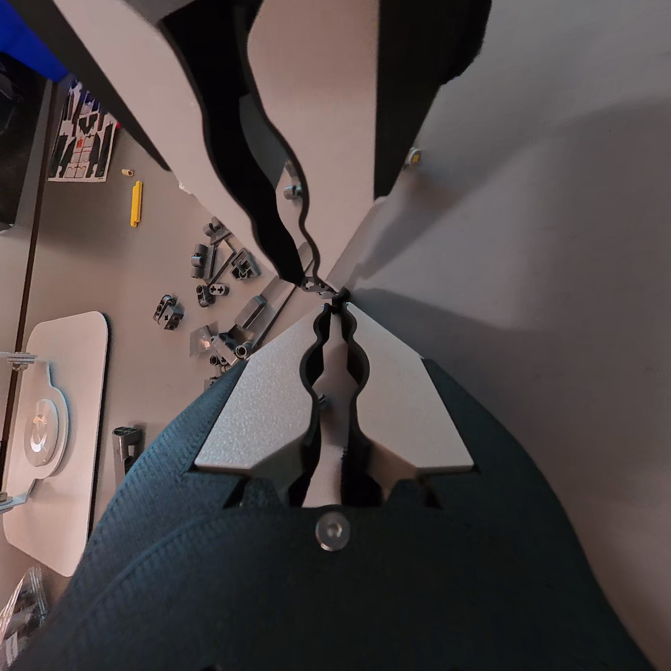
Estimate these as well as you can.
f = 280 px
Input: Tell me the distance between the camera and pixel (5, 305). Answer in m.
Output: 0.382 m
Input: Tell me the distance between the camera and pixel (71, 451). Answer in m.
Output: 0.255 m
Input: Tell me the distance between the camera and pixel (259, 445). Answer in m.
Output: 0.068 m
Input: Tell me the distance between the camera and pixel (291, 428). Answer in m.
Output: 0.072 m
Input: Tell me the distance between the camera and pixel (415, 43). Answer in m.
Output: 0.044 m
Input: Tell me the distance between the camera and pixel (31, 373). Answer in m.
Output: 0.306 m
Input: What is the distance between pixel (31, 373) and pixel (71, 451), measured point to point, in m?
Output: 0.122 m
